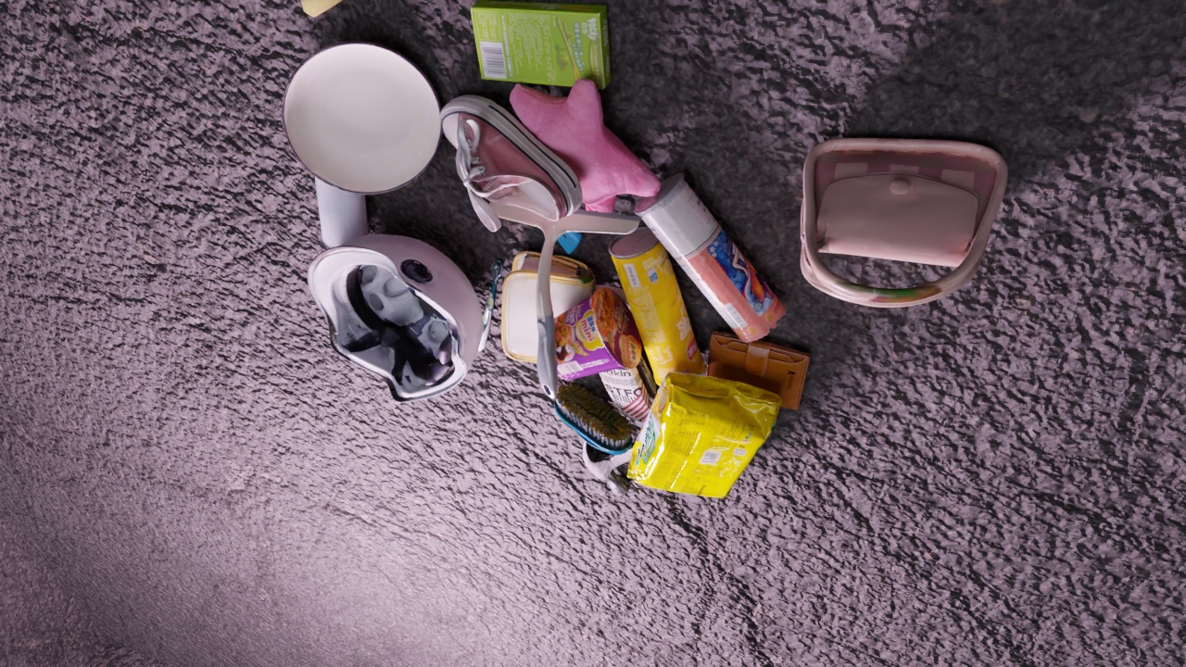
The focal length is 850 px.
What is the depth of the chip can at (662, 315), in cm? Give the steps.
Edge pixels: (637, 228), (688, 373)
Actual size parallel to the image plane ≈ 19.8 cm
Size in the image = √((688 − 637)² + (373 − 228)²) = 154 px
Distance from the camera = focal length × actual size / size in the image = 850 × 19.8 / 154 = 109.3 cm
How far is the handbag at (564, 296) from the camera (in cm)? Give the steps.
Edge pixels: (535, 251), (535, 363)
Actual size parallel to the image plane ≈ 15.5 cm
Size in the image = 363 − 251 = 112 px
Distance from the camera = focal length × actual size / size in the image = 850 × 15.5 / 112 = 117.6 cm
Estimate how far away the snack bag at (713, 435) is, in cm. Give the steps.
Edge pixels: (721, 378), (682, 493)
Actual size parallel to the image plane ≈ 16.6 cm
Size in the image = √((721 − 682)² + (493 − 378)²) = 121 px
Distance from the camera = focal length × actual size / size in the image = 850 × 16.6 / 121 = 116.6 cm
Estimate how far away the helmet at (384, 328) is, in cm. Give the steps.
Edge pixels: (317, 304), (481, 304)
Actual size parallel to the image plane ≈ 23.4 cm
Size in the image = 481 − 317 = 164 px
Distance from the camera = focal length × actual size / size in the image = 850 × 23.4 / 164 = 121.3 cm
